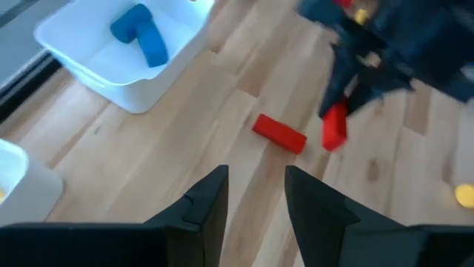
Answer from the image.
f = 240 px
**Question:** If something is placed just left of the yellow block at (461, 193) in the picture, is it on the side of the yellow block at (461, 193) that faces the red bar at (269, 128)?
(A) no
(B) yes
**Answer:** B

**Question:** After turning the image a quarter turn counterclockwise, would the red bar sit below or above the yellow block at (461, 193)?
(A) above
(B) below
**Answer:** B

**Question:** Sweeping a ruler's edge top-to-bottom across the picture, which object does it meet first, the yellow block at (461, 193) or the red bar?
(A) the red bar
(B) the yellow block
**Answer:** A

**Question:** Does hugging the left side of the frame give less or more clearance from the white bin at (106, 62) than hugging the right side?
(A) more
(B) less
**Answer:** B

